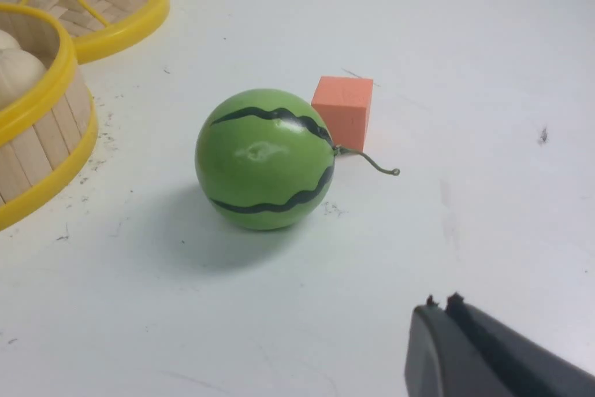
To grasp the green ball, what opening width is needed in cm? Return JSON.
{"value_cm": 6.9}

Which object, the green ball or the orange block, has more distance to the camera? Return JSON.
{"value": "orange block"}

